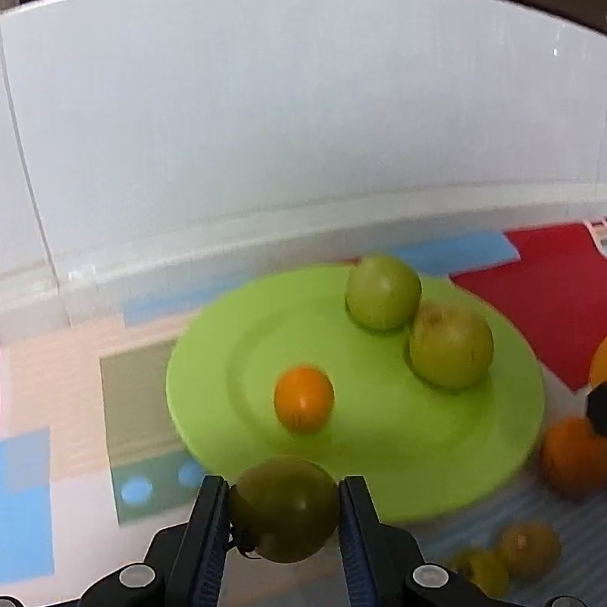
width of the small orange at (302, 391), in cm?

I'd estimate 3.0 cm.

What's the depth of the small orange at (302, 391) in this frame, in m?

Around 0.230 m.

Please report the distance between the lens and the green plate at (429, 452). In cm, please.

The camera is 22.4 cm from the green plate at (429, 452).

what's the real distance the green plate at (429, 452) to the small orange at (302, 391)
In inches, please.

It's about 2.8 in.

